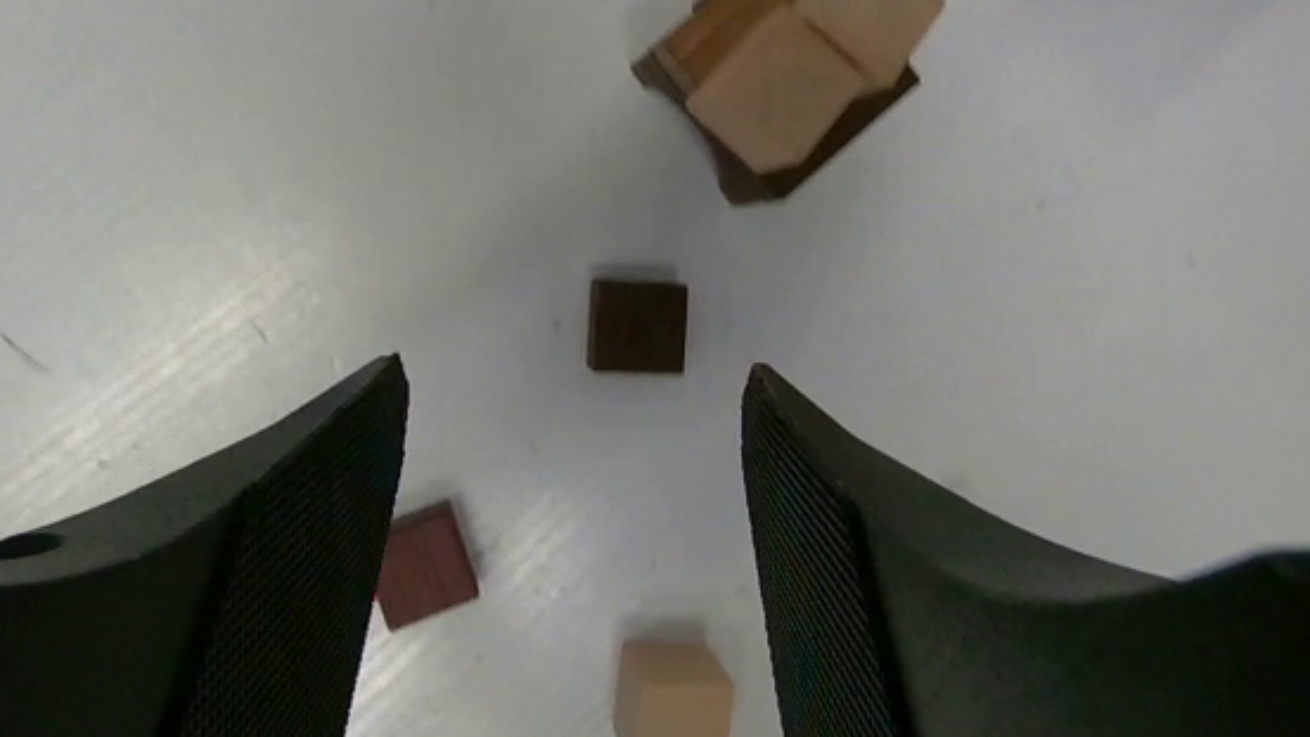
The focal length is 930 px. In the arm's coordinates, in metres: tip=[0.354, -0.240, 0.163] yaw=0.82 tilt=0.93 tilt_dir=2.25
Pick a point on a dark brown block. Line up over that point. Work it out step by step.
Dark brown block: at (427, 579)
Spot straight below the gripper: (503, 337)
Gap right in the picture ≈ -0.023 m
Gap up in the picture ≈ -0.073 m
Picture right, in the arm's axes = (cos(yaw), sin(yaw)) = (cos(0.82), sin(0.82)) = (0.682, 0.731)
Picture up, in the arm's axes = (-sin(yaw), cos(yaw)) = (-0.731, 0.682)
Move = gap right · picture right + gap up · picture up = -0.023 · (0.682, 0.731) + (-0.073) · (-0.731, 0.682) = (0.038, -0.067) m
New position = tip + move = (0.354, -0.240) + (0.038, -0.067) = (0.392, -0.307) m
Distance to move = √(0.038² + (-0.067)²) = 0.077 m
Already lined up (within 0.02 m)? 0.077 ≥ 0.02, so no
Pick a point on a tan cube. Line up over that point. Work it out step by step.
Tan cube: at (673, 700)
Spot straight below the gripper: (503, 337)
Gap right in the picture ≈ 0.051 m
Gap up in the picture ≈ -0.109 m
Picture right, in the arm's axes = (cos(yaw), sin(yaw)) = (cos(0.82), sin(0.82)) = (0.682, 0.731)
Picture up, in the arm's axes = (-sin(yaw), cos(yaw)) = (-0.731, 0.682)
Move = gap right · picture right + gap up · picture up = 0.051 · (0.682, 0.731) + (-0.109) · (-0.731, 0.682) = (0.114, -0.037) m
New position = tip + move = (0.354, -0.240) + (0.114, -0.037) = (0.468, -0.277) m
Distance to move = √(0.114² + (-0.037)²) = 0.120 m
Already lined up (within 0.02 m)? 0.120 ≥ 0.02, so no
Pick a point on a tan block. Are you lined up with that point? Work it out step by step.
Tan block: at (870, 1)
Spot straight below the gripper: (503, 337)
Gap right in the picture ≈ 0.090 m
Gap up in the picture ≈ 0.092 m
Picture right, in the arm's axes = (cos(yaw), sin(yaw)) = (cos(0.82), sin(0.82)) = (0.682, 0.731)
Picture up, in the arm's axes = (-sin(yaw), cos(yaw)) = (-0.731, 0.682)
Move = gap right · picture right + gap up · picture up = 0.090 · (0.682, 0.731) + 0.092 · (-0.731, 0.682) = (-0.006, 0.129) m
New position = tip + move = (0.354, -0.240) + (-0.006, 0.129) = (0.348, -0.111) m
Distance to move = √((-0.006)² + 0.129²) = 0.129 m
Lined up (within 0.02 m)? 0.129 ≥ 0.02, so no
